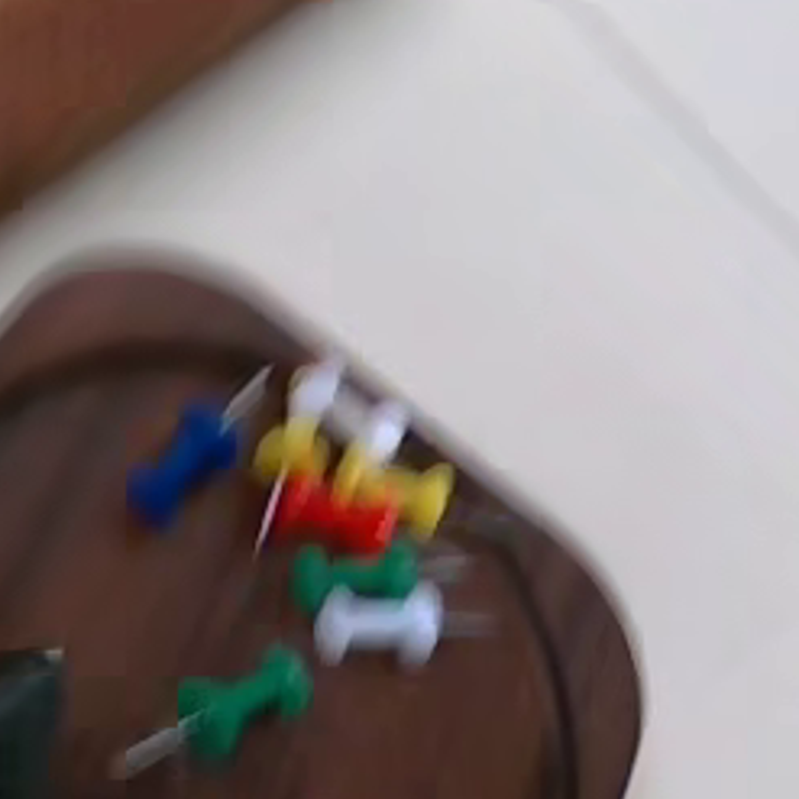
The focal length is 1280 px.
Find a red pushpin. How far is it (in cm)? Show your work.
Pixel: (357, 525)
Edge pixels: (277, 503), (392, 536)
Apparent size = √((392 − 277)² + (536 − 503)²) = 120 px
Physical size ≈ 1.4 cm
Depth = focal length × physical size ÷ apparent size = 1280 × 1.4 ÷ 120 = 14.9 cm
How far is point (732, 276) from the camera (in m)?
0.231
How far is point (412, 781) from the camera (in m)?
0.145
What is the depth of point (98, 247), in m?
0.160
